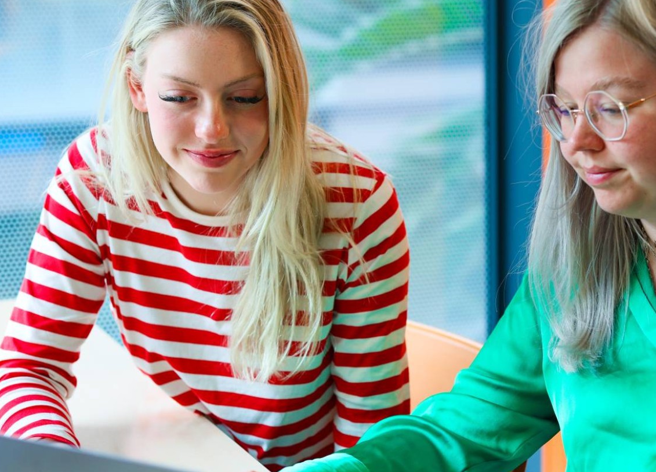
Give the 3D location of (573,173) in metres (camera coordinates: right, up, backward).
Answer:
(0.32, 0.08, -1.52)

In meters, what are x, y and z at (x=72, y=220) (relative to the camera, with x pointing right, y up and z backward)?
(-0.38, 0.02, -1.81)

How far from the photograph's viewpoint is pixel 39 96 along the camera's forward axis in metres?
2.89

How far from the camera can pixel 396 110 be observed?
3188 millimetres

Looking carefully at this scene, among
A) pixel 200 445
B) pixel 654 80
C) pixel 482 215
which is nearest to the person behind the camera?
pixel 654 80

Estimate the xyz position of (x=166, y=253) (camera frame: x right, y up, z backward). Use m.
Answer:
(-0.25, -0.03, -1.83)

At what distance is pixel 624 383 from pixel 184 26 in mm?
794

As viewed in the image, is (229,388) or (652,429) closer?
(652,429)

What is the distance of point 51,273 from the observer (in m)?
1.80

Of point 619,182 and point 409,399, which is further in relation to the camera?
point 409,399

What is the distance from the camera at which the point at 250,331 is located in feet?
5.77

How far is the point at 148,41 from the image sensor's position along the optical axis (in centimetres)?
175

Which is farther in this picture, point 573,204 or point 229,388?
point 229,388

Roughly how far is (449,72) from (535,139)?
319 mm

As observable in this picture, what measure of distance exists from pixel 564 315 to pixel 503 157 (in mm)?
1865

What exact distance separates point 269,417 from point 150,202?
1.24 ft

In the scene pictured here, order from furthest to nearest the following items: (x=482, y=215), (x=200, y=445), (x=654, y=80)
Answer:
(x=482, y=215)
(x=200, y=445)
(x=654, y=80)

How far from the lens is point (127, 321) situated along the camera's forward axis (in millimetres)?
1876

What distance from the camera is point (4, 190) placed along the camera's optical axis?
2.90 meters

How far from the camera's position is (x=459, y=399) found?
1.54 meters

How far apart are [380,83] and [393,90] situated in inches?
1.7

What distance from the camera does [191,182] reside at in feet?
5.72

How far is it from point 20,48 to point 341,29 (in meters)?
0.81
